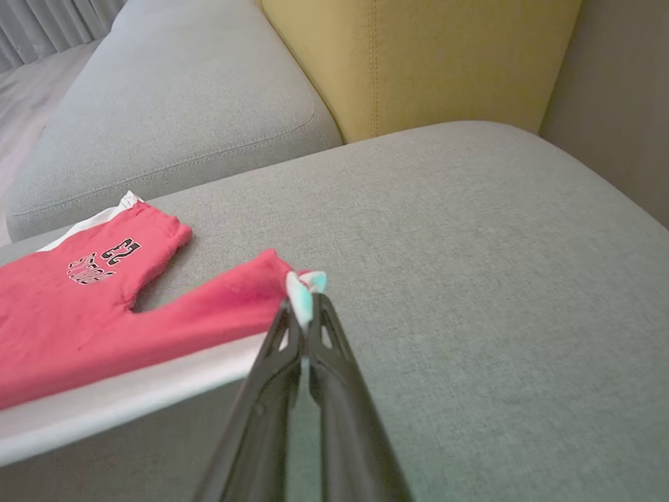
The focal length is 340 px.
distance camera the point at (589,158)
53.3 centimetres
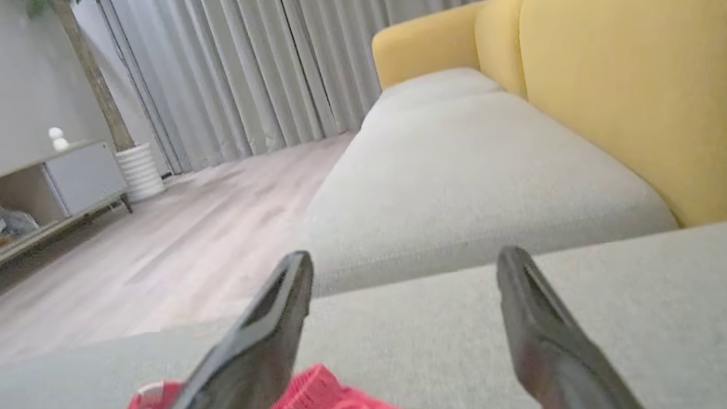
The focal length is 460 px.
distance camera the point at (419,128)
110.7 centimetres
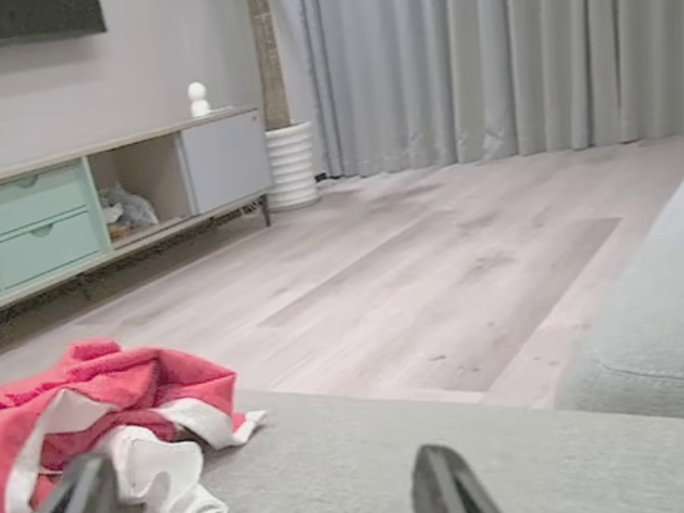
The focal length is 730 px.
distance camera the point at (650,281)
68.8 centimetres
